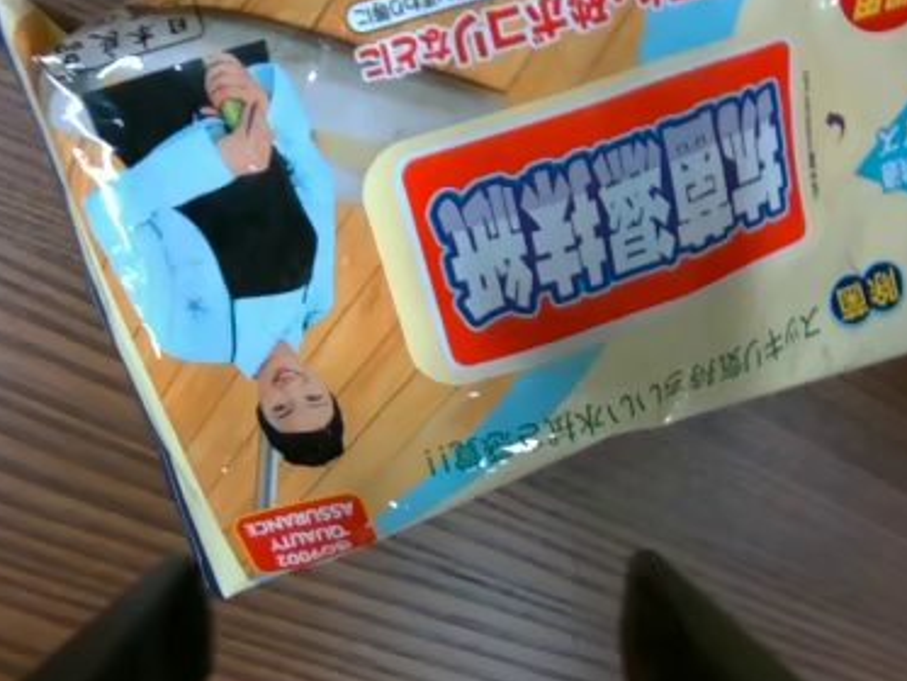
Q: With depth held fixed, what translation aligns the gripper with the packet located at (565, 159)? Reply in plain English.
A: To face the packet head-on, the hand should translate 28 mm to the right and 33 mm up.
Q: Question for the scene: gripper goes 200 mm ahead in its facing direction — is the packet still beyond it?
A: nope
